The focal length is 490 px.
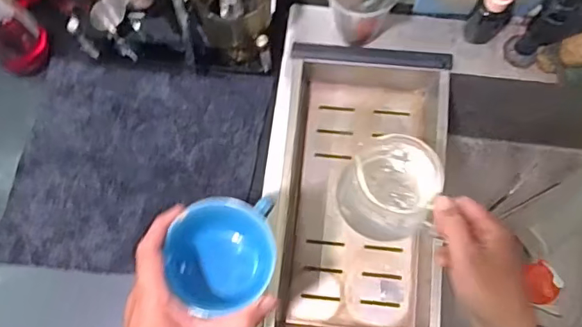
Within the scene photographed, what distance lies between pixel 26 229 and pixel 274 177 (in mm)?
307

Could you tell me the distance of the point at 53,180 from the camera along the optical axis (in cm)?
61.0

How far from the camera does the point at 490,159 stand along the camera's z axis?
0.80 m

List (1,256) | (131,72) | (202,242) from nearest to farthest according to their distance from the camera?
1. (202,242)
2. (1,256)
3. (131,72)

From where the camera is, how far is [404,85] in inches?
26.40

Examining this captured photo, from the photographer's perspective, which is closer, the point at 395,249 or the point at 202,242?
the point at 202,242

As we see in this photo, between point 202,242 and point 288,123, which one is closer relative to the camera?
point 202,242

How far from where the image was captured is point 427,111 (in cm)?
66.4

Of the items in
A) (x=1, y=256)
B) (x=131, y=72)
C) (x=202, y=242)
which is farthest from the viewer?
(x=131, y=72)

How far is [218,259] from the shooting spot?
0.44 metres

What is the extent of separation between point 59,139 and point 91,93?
0.237 ft

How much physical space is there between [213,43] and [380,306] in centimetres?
38.8

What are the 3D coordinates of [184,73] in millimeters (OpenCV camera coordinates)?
(-139, -117, 648)

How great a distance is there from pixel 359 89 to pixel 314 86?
62 mm

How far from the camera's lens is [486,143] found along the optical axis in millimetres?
795

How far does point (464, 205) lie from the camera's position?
0.43 metres

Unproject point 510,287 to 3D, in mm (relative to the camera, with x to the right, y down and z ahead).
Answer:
(178, 100, 390)

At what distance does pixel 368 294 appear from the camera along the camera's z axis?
60.8 centimetres

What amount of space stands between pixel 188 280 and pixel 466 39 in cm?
46.1

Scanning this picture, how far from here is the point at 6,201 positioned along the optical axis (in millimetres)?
614

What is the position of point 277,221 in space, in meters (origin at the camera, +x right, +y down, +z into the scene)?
(-0.015, 0.069, 0.583)

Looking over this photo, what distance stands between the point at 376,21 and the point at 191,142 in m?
0.27

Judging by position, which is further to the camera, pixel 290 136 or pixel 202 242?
pixel 290 136
